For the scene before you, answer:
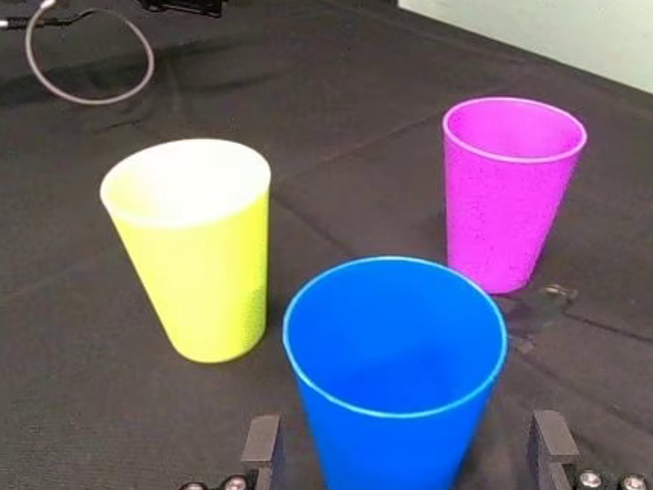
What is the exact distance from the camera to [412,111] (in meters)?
0.473

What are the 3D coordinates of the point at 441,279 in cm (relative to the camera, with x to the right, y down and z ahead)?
(3.7, 1.1, 19.4)

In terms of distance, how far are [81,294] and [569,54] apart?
75.2cm

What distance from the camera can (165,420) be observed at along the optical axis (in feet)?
0.806

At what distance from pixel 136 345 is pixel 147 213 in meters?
0.067

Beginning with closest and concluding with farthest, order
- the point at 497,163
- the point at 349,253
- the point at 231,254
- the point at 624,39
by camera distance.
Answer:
the point at 231,254
the point at 497,163
the point at 349,253
the point at 624,39

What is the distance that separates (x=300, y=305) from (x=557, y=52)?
31.39 inches

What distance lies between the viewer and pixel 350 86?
51.3cm

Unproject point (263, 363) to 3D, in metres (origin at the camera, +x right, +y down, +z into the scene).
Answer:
(-0.028, 0.053, 0.269)

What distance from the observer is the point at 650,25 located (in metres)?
0.721

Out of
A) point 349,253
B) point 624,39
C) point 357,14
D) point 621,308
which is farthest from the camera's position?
point 624,39

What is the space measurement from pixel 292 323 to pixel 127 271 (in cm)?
17.6

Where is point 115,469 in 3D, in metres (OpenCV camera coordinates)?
(-0.079, 0.085, 0.228)

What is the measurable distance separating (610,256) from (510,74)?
0.850ft

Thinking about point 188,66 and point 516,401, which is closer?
point 516,401

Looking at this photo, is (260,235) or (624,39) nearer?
(260,235)

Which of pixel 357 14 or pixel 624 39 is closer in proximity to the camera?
pixel 357 14

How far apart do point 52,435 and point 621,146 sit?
0.395 metres

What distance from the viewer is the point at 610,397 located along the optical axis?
0.245 meters

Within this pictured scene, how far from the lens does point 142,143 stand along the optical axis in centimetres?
43.8

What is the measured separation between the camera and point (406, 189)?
1.251 feet

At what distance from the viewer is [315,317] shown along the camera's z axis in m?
0.191

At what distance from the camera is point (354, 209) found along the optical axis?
365 mm
